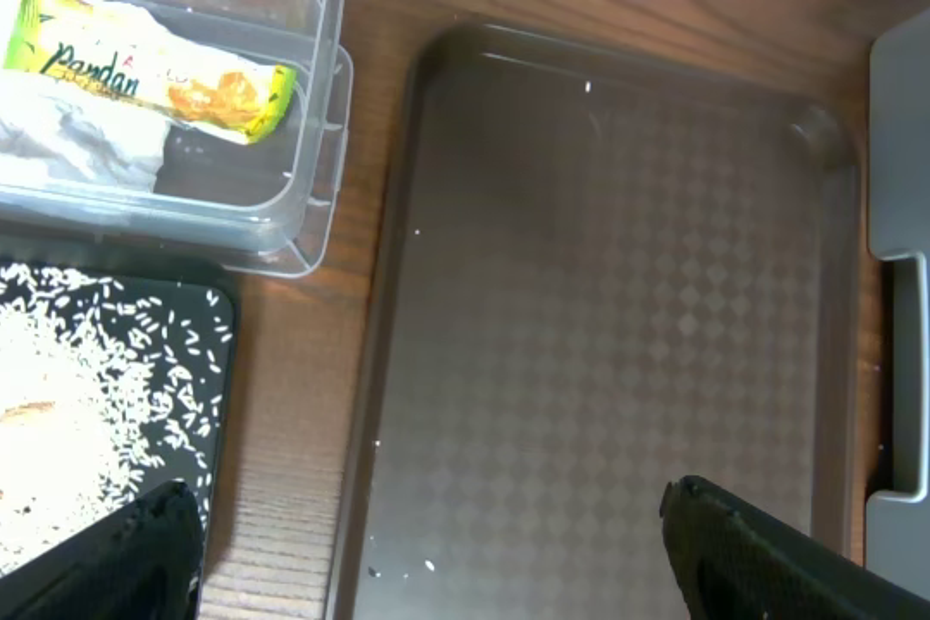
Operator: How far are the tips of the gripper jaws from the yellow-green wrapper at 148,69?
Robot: The gap between the jaw tips and the yellow-green wrapper at 148,69 is about 11.5 inches.
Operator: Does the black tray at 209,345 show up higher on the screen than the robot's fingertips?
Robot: Yes.
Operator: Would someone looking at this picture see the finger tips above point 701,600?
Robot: Yes.
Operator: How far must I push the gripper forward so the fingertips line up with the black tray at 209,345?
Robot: For the fingertips to be even with the black tray at 209,345, the arm must advance 7.5 inches.
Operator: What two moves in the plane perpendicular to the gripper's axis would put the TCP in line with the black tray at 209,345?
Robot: To line the gripper up with the black tray at 209,345 in its own frame, it should move 4.6 inches to the left and 3.0 inches down.
